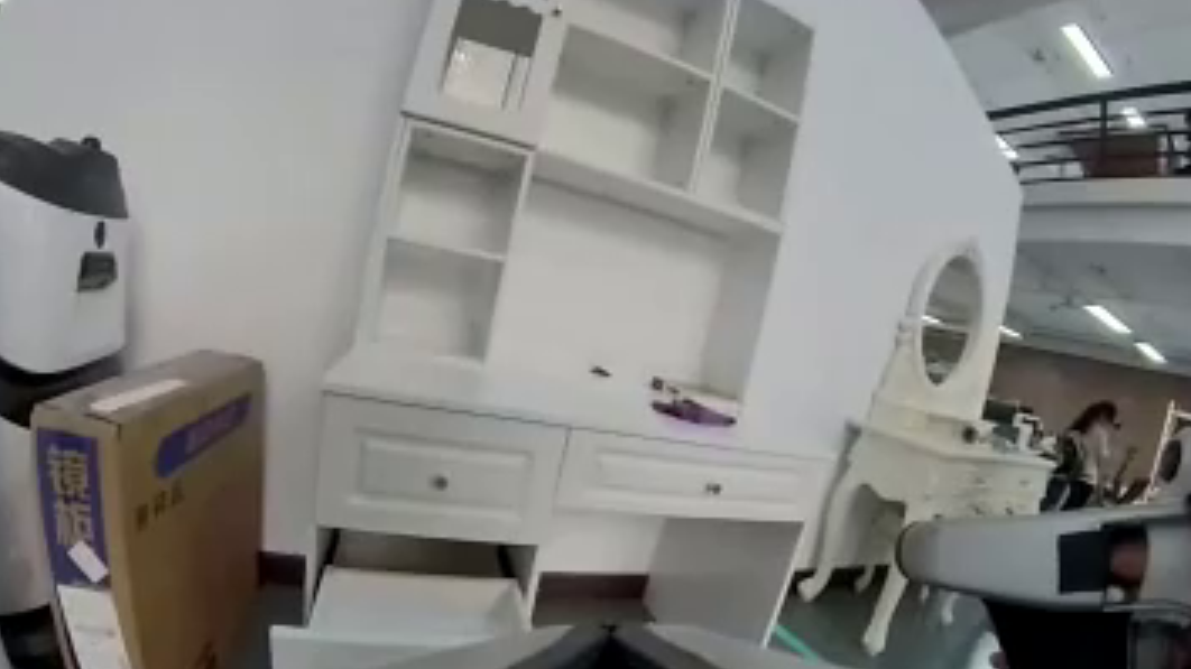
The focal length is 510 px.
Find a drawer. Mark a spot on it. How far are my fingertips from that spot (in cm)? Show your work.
Where the fingertips would meet: at (637, 616), depth ≈ 11.0 cm
Drawer: at (395, 468), depth ≈ 73.9 cm
Ahead = object depth - fingertip depth = 73.9 - 11.0 = 62.9 cm
Right of the fingertips ≈ -32.5 cm
Down from the fingertips ≈ 7.8 cm
Distance = √(ahead² + right² + down²) = √(62.9² + (-32.5)² + 7.8²) = 71.2 cm
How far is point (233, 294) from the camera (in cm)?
106.4
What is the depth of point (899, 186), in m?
1.74
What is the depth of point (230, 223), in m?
1.03
